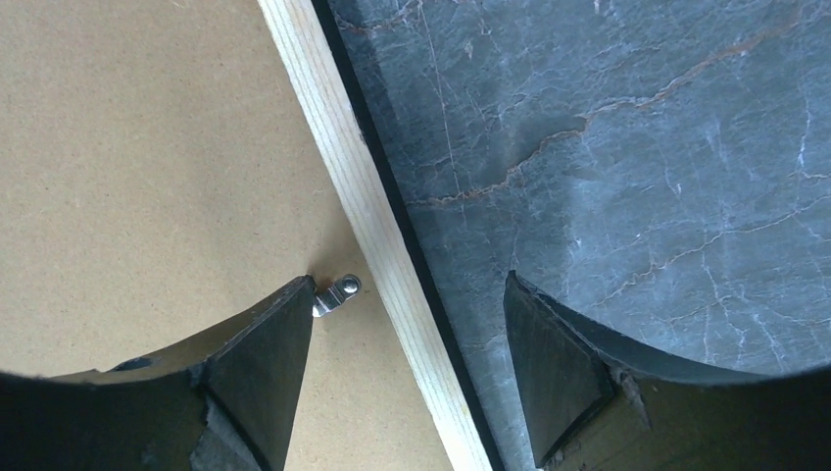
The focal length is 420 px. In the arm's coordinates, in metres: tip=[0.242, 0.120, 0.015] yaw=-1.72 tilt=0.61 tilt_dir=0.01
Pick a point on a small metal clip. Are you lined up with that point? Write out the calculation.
Small metal clip: pixel (344, 288)
Where the gripper would land if it went straight down: (408, 284)
Offset right in the image ≈ -0.024 m
Offset up in the image ≈ -0.004 m
Image right, in the arm's axes = (cos(yaw), sin(yaw)) = (cos(-1.72), sin(-1.72)) = (-0.149, -0.989)
Image up, in the arm's axes = (-sin(yaw), cos(yaw)) = (0.989, -0.149)
Move = offset right × image right + offset up × image up = -0.024 × (-0.149, -0.989) + (-0.004) × (0.989, -0.149) = (0.000, 0.024) m
New position = tip + move = (0.242, 0.120) + (0.000, 0.024) = (0.242, 0.144) m
Length of the move = √(0.000² + 0.024²) = 0.024 m
Lined up (within 0.02 m)? 0.024 ≥ 0.02, so no
